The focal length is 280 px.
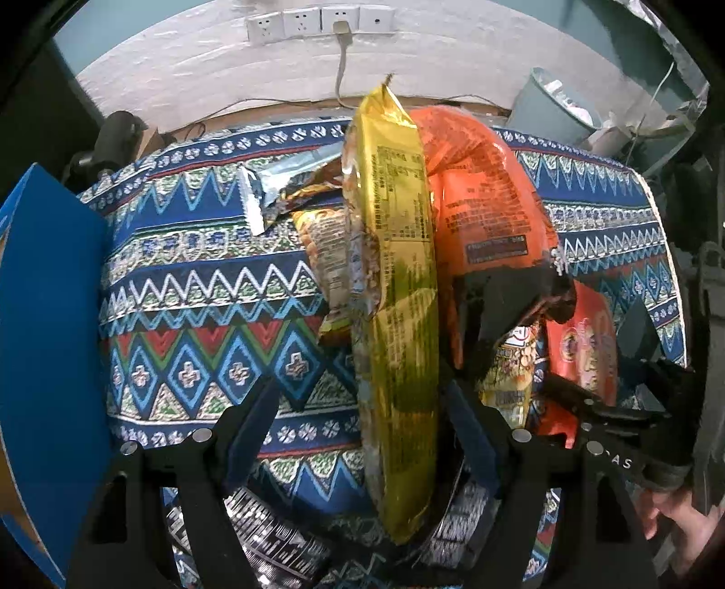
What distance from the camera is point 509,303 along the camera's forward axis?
0.341 ft

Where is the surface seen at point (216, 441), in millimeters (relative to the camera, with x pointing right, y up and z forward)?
(-43, -40, 68)

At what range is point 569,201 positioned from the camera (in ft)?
0.653

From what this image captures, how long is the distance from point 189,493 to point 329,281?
0.111 m

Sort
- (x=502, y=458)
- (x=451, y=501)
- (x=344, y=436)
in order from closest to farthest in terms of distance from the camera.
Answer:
1. (x=502, y=458)
2. (x=451, y=501)
3. (x=344, y=436)

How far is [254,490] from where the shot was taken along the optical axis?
4.90 inches

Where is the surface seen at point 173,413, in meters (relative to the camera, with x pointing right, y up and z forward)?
(-0.116, -0.067, 0.135)

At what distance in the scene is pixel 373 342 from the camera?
0.100 metres

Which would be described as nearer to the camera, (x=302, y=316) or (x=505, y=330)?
(x=505, y=330)

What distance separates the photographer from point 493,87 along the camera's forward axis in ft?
1.892

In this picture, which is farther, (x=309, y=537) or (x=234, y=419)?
(x=309, y=537)

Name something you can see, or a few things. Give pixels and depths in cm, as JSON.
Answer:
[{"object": "long gold packet", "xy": [394, 317], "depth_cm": 10.0}, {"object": "worktop", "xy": [204, 290], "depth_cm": 15.6}]

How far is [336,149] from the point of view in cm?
15.5

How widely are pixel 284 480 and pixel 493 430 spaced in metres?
0.133

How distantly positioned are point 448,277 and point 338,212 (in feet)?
0.247

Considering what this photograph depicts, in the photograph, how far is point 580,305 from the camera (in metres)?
0.161

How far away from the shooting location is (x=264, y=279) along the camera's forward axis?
0.167 metres

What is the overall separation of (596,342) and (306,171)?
9.21 inches
